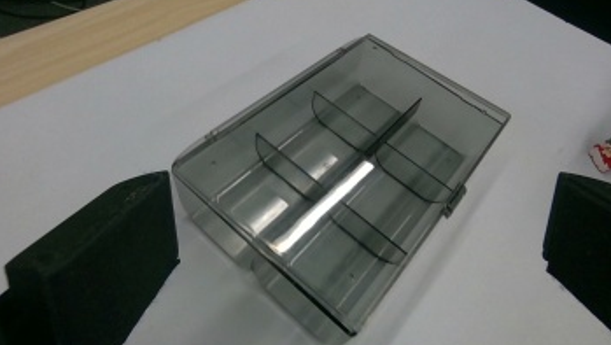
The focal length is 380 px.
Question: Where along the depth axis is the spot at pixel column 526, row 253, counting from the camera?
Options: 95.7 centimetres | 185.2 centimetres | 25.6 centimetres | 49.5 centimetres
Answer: 25.6 centimetres

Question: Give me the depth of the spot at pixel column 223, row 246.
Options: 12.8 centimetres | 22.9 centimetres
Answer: 22.9 centimetres

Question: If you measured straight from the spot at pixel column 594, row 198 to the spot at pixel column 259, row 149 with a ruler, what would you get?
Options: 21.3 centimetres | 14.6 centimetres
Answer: 21.3 centimetres

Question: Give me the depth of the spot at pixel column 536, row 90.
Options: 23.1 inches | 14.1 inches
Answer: 14.1 inches

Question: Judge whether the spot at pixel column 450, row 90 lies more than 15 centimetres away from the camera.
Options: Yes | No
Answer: Yes

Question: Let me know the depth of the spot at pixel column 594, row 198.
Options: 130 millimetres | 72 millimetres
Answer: 72 millimetres

